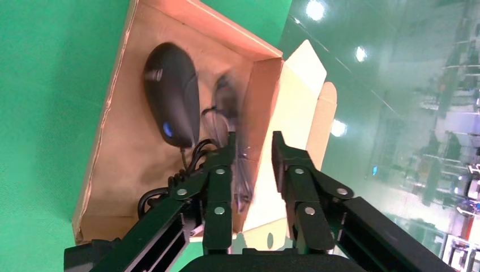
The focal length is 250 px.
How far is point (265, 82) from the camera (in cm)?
30.7
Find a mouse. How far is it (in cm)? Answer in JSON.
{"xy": [170, 81], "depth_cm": 23.3}
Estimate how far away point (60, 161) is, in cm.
21.8
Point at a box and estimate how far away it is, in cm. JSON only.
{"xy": [134, 162], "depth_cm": 25.7}
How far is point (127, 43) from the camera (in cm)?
23.6
